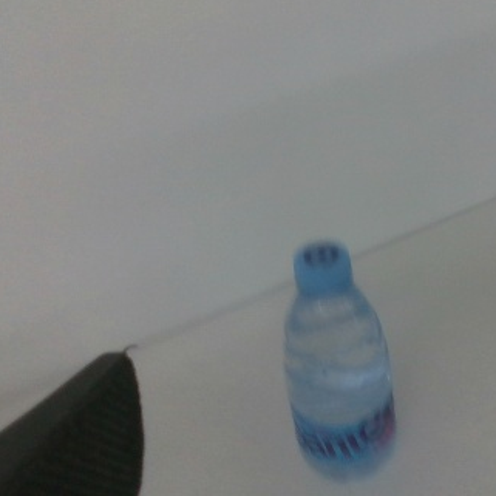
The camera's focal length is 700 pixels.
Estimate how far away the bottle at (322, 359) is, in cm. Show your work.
Actual size ≈ 6.2 cm
Opposite edges: (283, 366), (387, 350)
Size in the image = √((387 − 283)² + (366 − 350)²) = 105 px
Distance = focal length × actual size ÷ size in the image = 700 × 6.2 ÷ 105 = 41.3 cm
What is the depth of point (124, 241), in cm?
52.3
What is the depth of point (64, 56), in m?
0.44
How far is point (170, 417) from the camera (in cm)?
50.8
